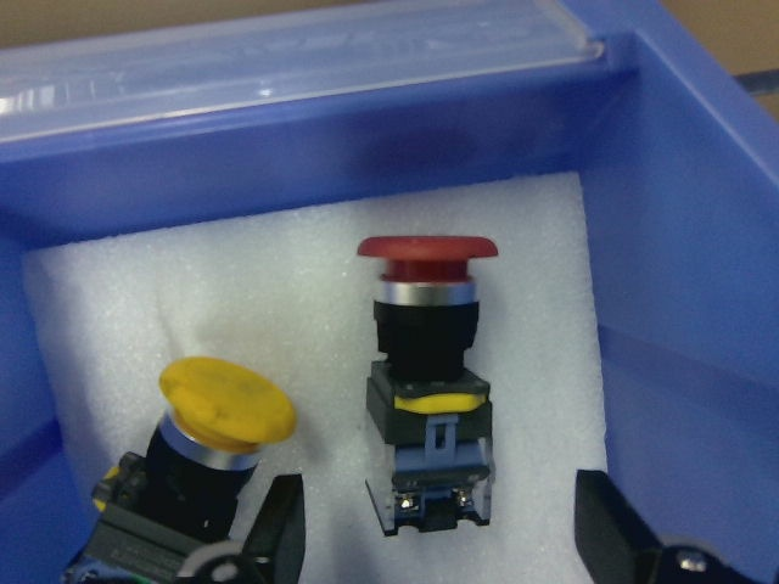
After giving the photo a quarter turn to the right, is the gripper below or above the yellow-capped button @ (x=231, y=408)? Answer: below
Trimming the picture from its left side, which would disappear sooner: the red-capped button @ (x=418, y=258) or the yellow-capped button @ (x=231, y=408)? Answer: the yellow-capped button
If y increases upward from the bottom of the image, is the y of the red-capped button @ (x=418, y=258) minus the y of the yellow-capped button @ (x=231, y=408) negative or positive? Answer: positive
